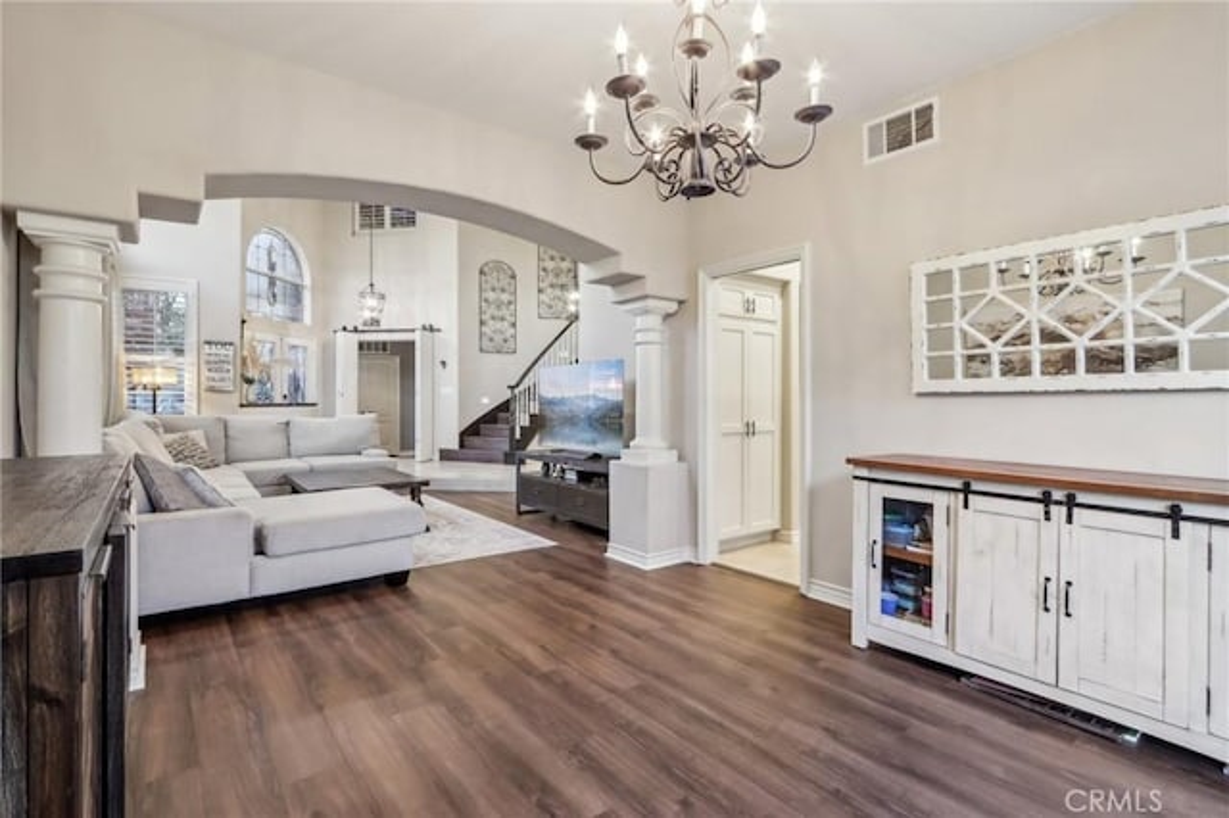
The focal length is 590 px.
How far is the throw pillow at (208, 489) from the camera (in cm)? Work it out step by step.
Opposite edges: (180, 466), (222, 507)
Real size ≈ 35.3 cm
Apparent size = √((222 − 180)² + (507 − 466)²) = 59 px
Depth = focal length × real size / apparent size = 590 × 35.3 / 59 = 353.0 cm
